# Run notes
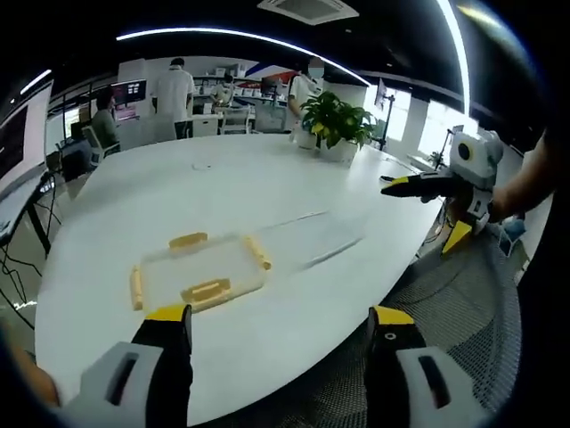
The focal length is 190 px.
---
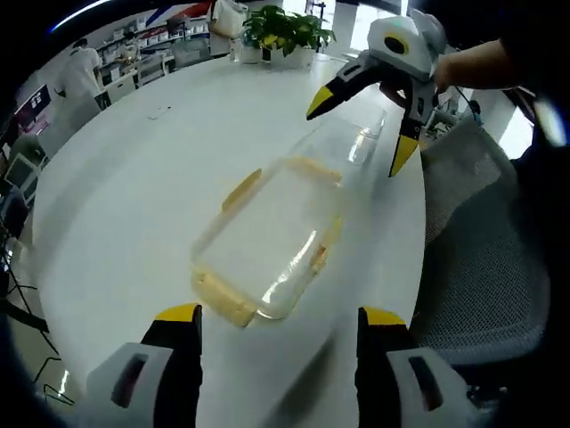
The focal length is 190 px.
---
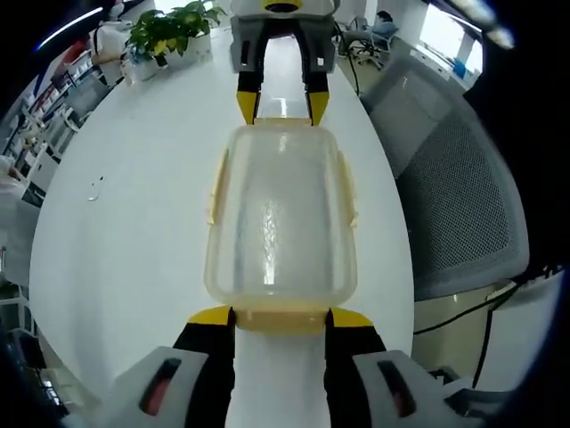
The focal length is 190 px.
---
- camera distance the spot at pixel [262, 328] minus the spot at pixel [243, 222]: -3 centimeters
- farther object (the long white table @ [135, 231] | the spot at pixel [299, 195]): the long white table @ [135, 231]
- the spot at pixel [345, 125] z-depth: 31 centimeters
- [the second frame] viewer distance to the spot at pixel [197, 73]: 60 centimeters
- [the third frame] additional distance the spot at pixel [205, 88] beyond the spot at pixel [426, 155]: 14 centimeters
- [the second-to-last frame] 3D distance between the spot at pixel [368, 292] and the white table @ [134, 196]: 32 centimeters
